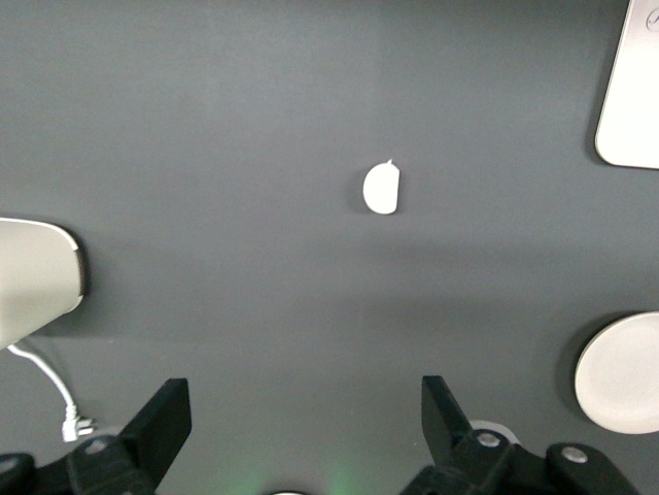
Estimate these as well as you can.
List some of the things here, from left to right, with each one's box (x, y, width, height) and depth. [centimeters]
small white plastic piece: [0, 218, 82, 131]; 48.6 cm
white cable: [7, 343, 86, 98]; 63.6 cm
small white plastic piece: [363, 160, 37, 54]; 51.1 cm
small white plastic piece: [575, 312, 84, 122]; 59.3 cm
white rectangular device: [595, 0, 64, 169]; 50.3 cm

